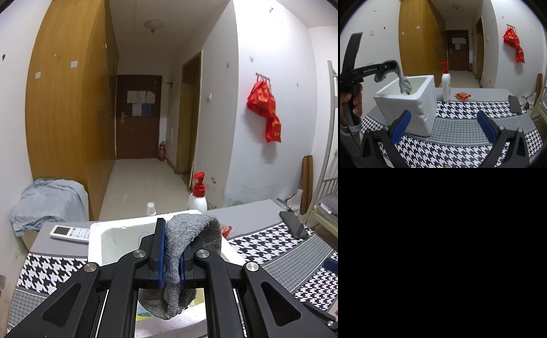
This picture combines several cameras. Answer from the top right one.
Estimate the real-world distance between the houndstooth tablecloth located at (463, 110) and the sock located at (403, 81). I need it in metres. Digits only.
0.278
Estimate the real-world distance between the box located at (407, 103) and the red snack packet located at (463, 96). I need it in metres. Digits only.
0.308
How long is the red snack packet located at (463, 96) in actual size (metres)? Digits only.
0.099
Order the sock located at (403, 81) and the houndstooth tablecloth located at (463, 110) by distance to the camera: which is closest?
sock
Guess how far the box located at (407, 103) is from the lens. I need it in metres. Digits only.
0.167
